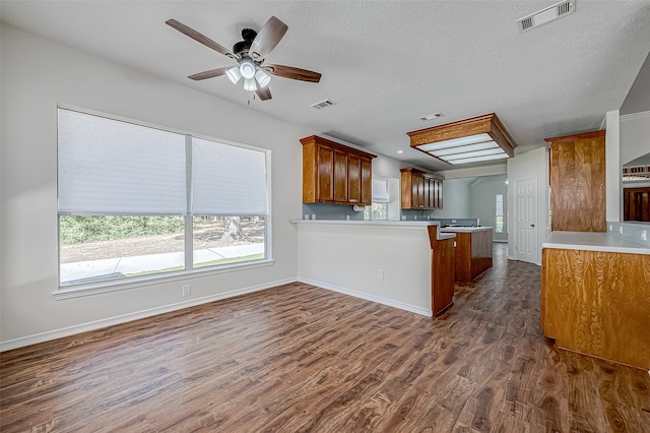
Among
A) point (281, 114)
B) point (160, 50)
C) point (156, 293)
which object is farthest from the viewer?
point (281, 114)

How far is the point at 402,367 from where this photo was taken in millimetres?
2102

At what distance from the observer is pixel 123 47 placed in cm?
259

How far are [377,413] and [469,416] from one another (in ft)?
1.81

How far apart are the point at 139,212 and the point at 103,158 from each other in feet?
2.20

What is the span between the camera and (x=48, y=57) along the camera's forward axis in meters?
2.50

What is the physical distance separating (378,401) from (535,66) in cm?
351

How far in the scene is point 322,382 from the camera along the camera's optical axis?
1.90 meters

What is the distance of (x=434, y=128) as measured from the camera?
14.6 feet

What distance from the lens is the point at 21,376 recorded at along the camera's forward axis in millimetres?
1952

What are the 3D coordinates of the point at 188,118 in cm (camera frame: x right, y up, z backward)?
(-177, 127, -342)

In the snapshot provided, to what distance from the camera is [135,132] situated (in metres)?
3.04

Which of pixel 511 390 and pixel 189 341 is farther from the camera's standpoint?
pixel 189 341

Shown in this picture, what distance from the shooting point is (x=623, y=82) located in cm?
305

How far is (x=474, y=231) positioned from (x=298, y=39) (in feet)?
14.5

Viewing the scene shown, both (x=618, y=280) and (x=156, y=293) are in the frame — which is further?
(x=156, y=293)

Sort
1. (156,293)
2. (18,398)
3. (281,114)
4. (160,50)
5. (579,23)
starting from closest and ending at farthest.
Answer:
(18,398) < (579,23) < (160,50) < (156,293) < (281,114)

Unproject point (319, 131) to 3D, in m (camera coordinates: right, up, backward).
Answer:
(-0.11, 1.65, -5.14)

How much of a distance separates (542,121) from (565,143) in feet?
2.44

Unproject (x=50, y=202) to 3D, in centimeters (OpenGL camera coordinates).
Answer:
(-263, 13, -252)

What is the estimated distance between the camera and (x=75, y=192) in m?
2.68

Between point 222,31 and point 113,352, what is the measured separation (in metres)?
2.98

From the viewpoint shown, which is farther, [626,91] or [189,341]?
[626,91]
